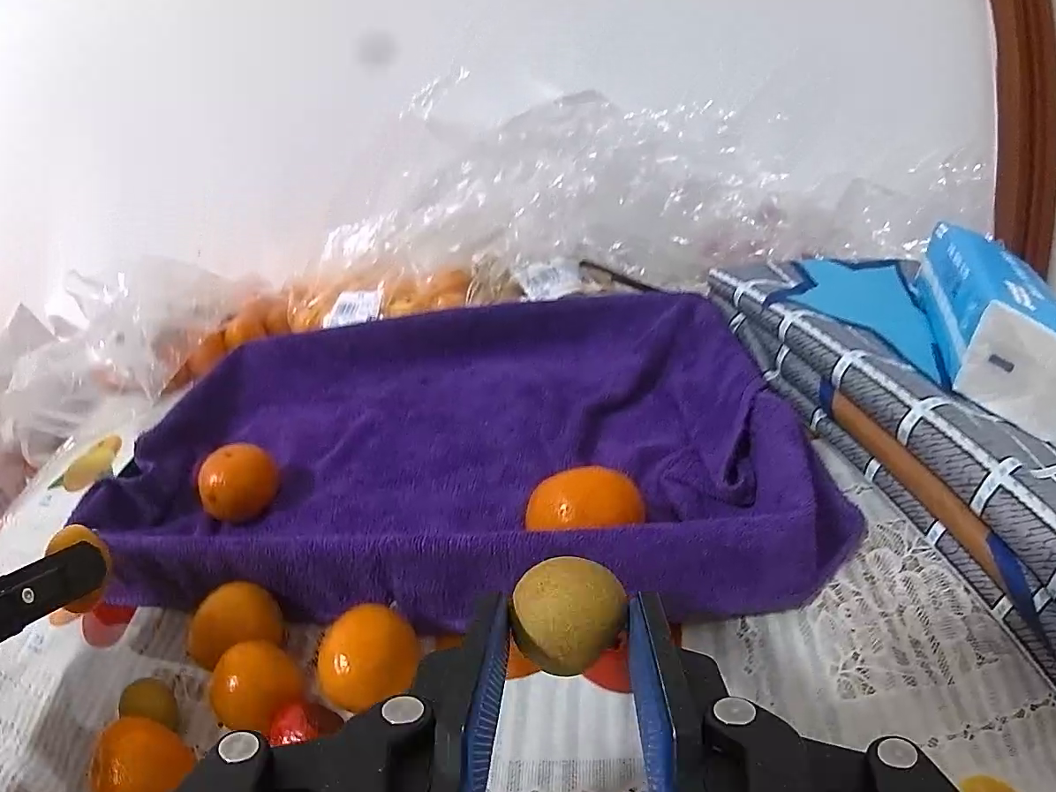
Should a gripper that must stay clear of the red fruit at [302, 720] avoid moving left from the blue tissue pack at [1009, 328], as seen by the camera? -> yes
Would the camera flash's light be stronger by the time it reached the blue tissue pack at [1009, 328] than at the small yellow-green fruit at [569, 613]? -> no
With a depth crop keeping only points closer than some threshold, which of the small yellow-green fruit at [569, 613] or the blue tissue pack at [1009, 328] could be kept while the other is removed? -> the small yellow-green fruit
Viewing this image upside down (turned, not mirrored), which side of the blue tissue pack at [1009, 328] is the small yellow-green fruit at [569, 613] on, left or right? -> right
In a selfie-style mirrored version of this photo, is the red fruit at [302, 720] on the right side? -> yes
